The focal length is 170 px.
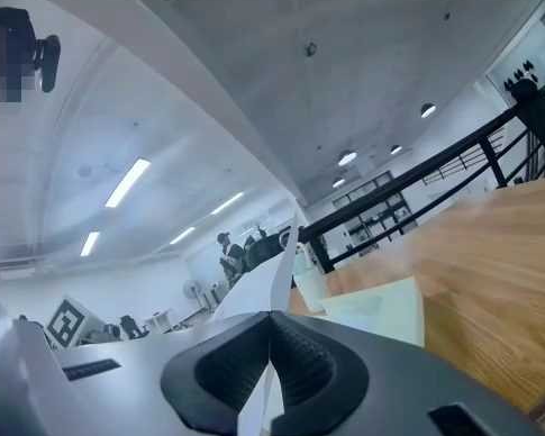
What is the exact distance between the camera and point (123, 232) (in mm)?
3818

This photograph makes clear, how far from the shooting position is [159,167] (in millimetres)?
3059

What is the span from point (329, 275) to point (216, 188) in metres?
4.314

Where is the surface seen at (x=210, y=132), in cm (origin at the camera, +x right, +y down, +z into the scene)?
(-119.4, -167.3, 301.8)

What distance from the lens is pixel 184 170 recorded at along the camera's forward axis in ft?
11.386

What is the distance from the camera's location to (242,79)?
7.740 ft

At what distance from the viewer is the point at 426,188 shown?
472.1cm

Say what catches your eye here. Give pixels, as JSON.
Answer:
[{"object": "paper", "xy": [255, 292]}]

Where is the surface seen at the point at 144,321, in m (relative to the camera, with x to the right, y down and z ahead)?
(-4.048, 3.212, 4.049)

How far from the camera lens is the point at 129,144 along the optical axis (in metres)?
2.314

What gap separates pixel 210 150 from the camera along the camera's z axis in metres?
3.380

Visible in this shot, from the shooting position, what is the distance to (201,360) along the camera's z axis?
5.3 centimetres

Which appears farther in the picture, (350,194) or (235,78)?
(350,194)

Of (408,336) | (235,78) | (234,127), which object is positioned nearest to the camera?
(408,336)

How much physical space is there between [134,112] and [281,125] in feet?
9.237

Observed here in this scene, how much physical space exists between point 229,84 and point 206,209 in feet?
11.821

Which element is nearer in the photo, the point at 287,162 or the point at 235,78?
the point at 235,78

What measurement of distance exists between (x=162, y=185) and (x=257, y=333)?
429.5cm
